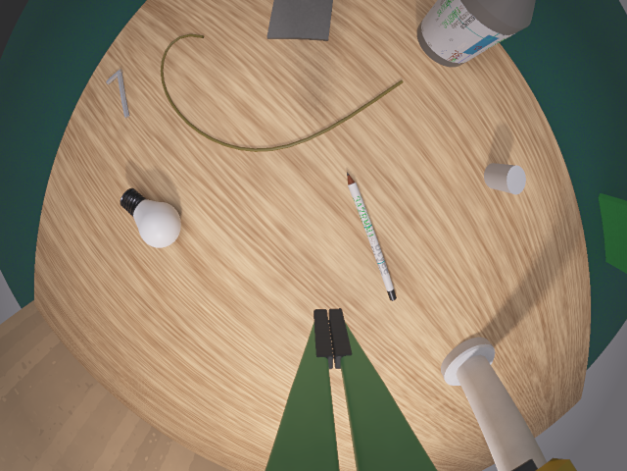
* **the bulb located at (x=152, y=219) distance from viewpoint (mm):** 209
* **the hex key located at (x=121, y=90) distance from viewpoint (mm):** 202
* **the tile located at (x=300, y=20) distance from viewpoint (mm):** 182
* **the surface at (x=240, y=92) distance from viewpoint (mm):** 212
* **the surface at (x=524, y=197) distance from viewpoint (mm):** 225
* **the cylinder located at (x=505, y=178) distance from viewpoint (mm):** 186
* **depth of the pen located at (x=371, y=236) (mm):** 241
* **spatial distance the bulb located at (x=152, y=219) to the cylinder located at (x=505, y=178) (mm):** 348
